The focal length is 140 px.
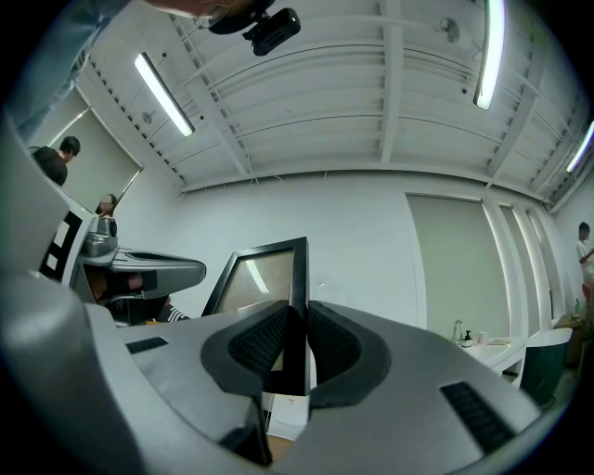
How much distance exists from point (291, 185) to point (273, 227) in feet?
2.36

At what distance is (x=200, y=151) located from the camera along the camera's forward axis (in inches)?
75.06

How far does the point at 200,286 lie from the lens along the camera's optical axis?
4.819ft

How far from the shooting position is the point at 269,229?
1.63m

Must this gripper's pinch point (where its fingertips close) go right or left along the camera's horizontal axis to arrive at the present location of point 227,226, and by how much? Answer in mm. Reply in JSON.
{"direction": "left", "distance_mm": 989}

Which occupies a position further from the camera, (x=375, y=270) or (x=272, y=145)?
(x=272, y=145)

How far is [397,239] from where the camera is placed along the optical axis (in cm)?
119.5

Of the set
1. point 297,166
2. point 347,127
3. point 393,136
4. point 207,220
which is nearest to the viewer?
point 393,136

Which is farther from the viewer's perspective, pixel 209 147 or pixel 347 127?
pixel 209 147

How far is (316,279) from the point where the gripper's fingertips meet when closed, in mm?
824

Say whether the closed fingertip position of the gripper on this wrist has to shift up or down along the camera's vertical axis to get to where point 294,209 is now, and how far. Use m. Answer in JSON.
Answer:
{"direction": "up", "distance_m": 0.338}

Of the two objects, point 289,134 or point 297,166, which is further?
point 297,166

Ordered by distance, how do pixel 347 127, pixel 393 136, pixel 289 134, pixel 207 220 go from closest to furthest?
1. pixel 393 136
2. pixel 347 127
3. pixel 289 134
4. pixel 207 220

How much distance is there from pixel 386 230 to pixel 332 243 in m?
0.56

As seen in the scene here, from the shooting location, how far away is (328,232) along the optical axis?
4.676 ft

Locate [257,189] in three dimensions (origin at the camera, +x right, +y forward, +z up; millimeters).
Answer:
(-644, 2094, 669)

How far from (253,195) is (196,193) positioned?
177.5cm

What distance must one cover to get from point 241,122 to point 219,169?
1069 millimetres

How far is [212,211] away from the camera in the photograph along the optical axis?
2137 millimetres

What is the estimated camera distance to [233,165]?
2139 millimetres

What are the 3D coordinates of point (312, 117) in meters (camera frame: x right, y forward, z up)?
(0.154, 1.342, 1.322)

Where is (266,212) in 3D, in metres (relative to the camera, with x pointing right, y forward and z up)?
(-0.414, 1.781, 0.255)

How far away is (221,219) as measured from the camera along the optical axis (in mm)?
1967

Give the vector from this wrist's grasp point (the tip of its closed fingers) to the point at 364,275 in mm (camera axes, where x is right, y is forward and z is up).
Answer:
(575, 1023, -317)

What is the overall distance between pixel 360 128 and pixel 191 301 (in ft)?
9.54

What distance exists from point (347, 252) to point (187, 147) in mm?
2940

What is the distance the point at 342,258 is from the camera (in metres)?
1.25
